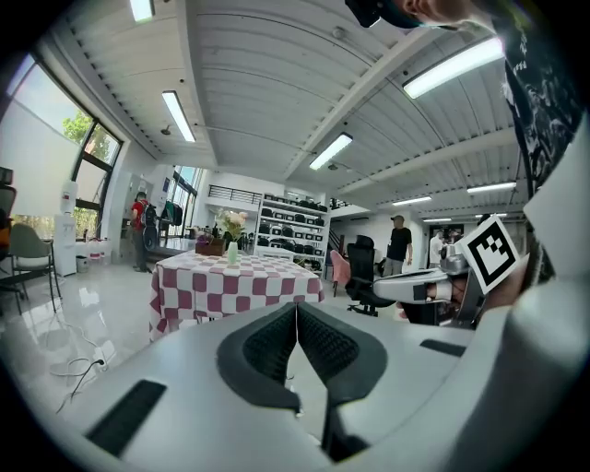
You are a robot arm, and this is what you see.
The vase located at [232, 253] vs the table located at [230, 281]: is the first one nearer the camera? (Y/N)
N.

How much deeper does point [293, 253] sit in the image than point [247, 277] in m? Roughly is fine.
1.7 m.

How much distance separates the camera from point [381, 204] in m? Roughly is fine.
4.9 m.

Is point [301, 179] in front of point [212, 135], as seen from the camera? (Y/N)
N.

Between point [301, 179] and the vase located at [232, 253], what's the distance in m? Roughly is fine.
3.9 m.

